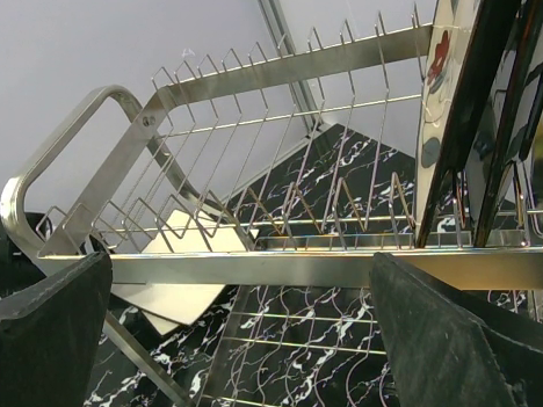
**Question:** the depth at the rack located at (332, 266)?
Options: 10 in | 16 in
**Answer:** 10 in

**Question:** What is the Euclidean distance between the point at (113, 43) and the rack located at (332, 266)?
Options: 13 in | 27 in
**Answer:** 27 in

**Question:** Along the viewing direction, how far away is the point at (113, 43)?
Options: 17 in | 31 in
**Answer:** 31 in

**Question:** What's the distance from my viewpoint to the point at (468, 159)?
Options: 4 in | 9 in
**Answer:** 9 in

